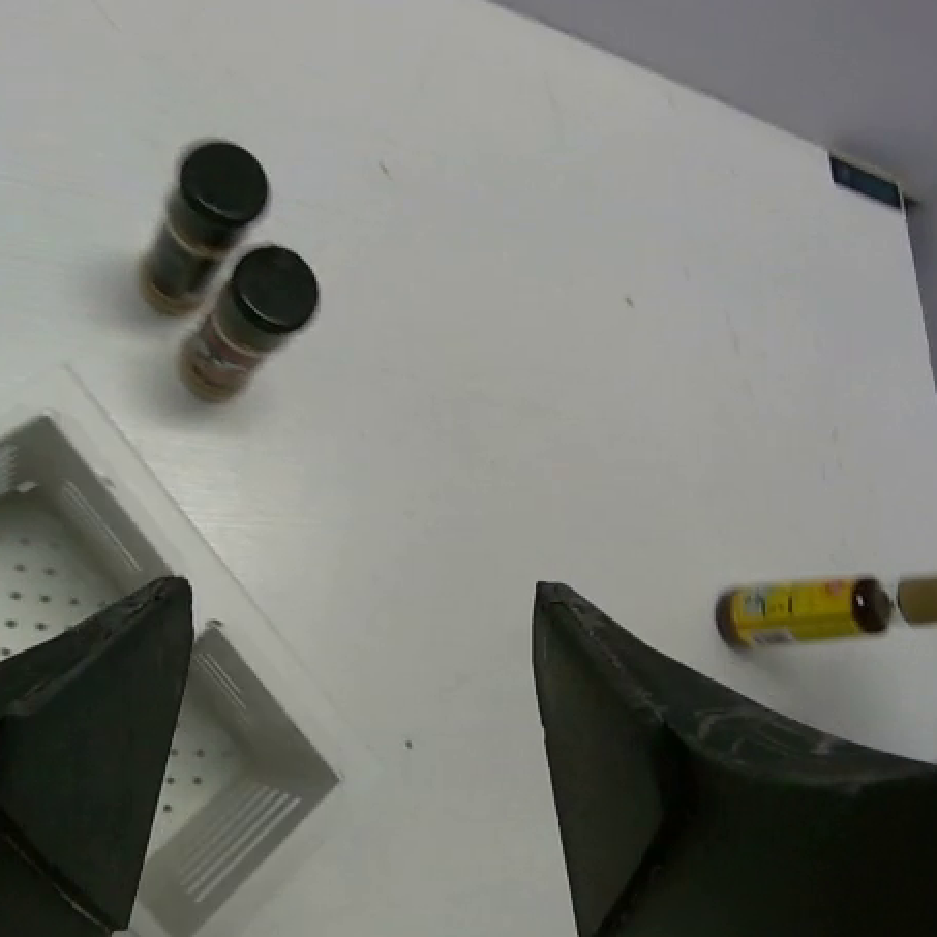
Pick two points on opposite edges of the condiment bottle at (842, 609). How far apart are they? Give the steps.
True span: about 3.6 cm
Opposite edges: (839, 578), (845, 636)
Apparent span = sqrt((845 - 839)^2 + (636 - 578)^2) = 58 px
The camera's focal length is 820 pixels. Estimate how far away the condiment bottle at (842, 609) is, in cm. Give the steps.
Distance = focal length * true span / apparent span = 820 * 3.6 / 58 = 50.9 cm
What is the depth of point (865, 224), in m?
0.77
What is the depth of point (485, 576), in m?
0.49
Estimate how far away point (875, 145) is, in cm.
76.2
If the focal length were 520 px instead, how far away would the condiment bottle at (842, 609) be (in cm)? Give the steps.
Distance = focal length * true span / apparent span = 520 * 3.6 / 58 = 32.3 cm
